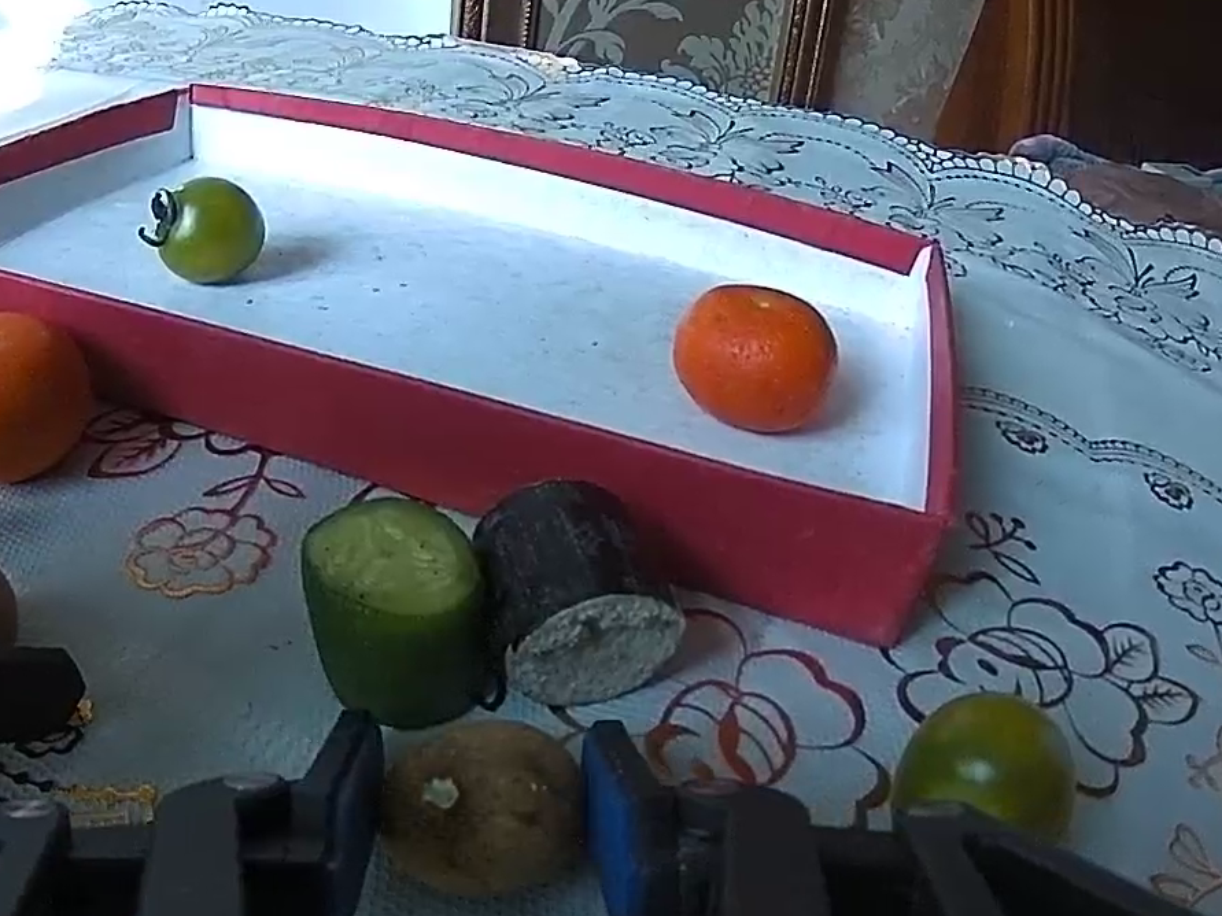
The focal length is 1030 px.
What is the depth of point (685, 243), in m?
0.358
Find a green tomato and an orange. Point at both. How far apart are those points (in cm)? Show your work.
Green tomato: pixel (206, 232), depth ~ 30.0 cm
Orange: pixel (7, 399), depth ~ 21.1 cm
Gap in the image plane ~ 6.3 cm
Depth gap = 30.0 - 21.1 = 8.9 cm
Straight-line distance = sqrt(gap in the image plane**2 + depth gap**2) = sqrt(6.3**2 + 8.9**2) = 10.9 cm
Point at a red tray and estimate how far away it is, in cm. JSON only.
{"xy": [449, 325], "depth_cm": 30.3}
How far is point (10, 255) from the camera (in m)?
0.326
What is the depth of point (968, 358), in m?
0.326
